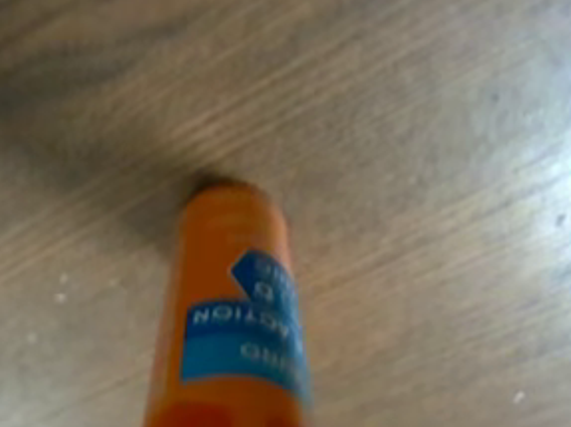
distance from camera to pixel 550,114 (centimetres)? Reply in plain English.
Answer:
Maybe 15.4 cm.
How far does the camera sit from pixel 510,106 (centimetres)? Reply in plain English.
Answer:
It's about 15.3 cm away.
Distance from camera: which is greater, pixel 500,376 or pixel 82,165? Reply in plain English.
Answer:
Pixel 500,376, by depth.
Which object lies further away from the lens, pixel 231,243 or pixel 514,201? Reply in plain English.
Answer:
It's pixel 514,201.
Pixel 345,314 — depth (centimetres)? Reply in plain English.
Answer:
It's about 17.5 cm away.
